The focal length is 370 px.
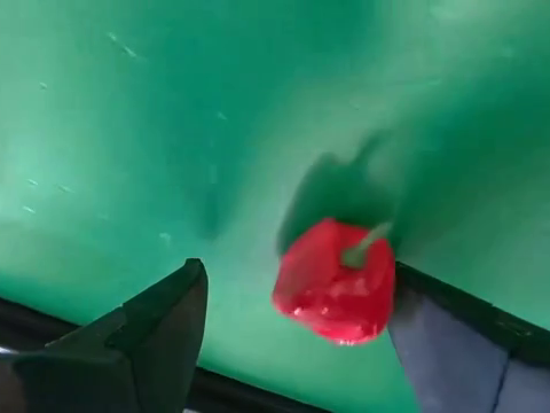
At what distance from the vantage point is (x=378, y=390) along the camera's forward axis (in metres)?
0.166

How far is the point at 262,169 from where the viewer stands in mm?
102

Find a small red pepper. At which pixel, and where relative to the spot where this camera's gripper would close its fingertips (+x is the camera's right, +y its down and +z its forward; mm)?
(337, 285), offset (9, -1, -18)

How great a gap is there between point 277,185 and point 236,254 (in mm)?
32

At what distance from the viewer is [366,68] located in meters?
0.083

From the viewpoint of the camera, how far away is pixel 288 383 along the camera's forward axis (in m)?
0.172

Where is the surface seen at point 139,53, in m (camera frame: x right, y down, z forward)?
(-0.032, -0.036, 0.086)

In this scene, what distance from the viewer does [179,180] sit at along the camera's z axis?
10.8 centimetres

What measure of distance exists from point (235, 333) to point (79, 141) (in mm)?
95

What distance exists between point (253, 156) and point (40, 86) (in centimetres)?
5.9

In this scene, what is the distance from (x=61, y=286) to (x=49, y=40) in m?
0.101

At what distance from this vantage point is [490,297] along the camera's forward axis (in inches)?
4.75

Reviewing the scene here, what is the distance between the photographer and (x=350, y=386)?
16.6cm

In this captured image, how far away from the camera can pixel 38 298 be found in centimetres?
15.6

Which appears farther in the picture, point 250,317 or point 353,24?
point 250,317

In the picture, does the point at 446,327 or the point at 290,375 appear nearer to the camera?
the point at 446,327

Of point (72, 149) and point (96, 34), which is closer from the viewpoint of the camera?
point (96, 34)

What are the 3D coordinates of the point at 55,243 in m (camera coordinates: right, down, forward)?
(-0.081, 0.014, 0.132)
